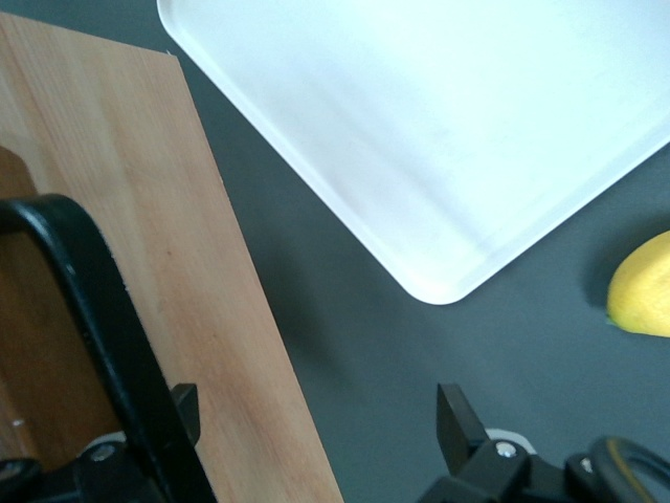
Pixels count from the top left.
**Question:** In terms of distance to the camera, which is greater: the handle near x=94, y=304 or point x=277, y=208?
**Answer:** Point x=277, y=208.

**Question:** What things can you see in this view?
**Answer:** A white tray, a yellow lemon-like object, a wooden piece with a black bar handle, and black gripper parts on a dark grey surface.

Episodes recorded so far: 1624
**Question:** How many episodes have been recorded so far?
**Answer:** 1624 episodes

**Question:** Between the handle near x=94, y=304 and point x=437, y=365, how far is it?
**Answer:** Approx. 31.4 cm.

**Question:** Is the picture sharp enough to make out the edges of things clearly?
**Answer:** Yes, it's fairly sharp

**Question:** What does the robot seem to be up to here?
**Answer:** Unclear, possibly moving items around a tray

